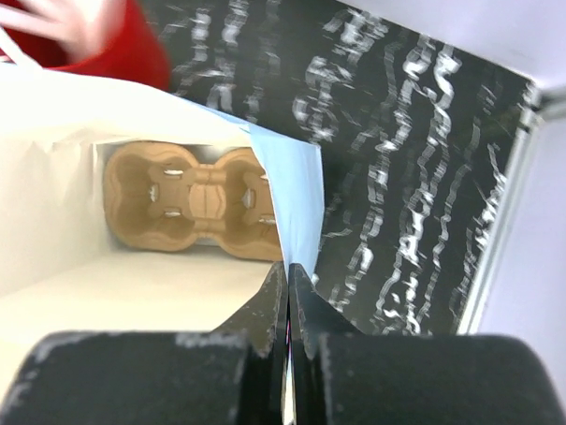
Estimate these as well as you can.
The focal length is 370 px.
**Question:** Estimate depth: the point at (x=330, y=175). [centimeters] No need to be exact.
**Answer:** 44 cm

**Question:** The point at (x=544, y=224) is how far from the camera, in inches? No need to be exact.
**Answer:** 18 in

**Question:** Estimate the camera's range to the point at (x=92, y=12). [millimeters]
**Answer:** 265 mm

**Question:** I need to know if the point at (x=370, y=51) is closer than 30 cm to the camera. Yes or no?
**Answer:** No

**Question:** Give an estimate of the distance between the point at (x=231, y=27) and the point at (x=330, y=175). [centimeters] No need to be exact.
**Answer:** 20 cm

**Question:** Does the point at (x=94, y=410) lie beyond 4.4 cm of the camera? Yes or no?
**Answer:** No

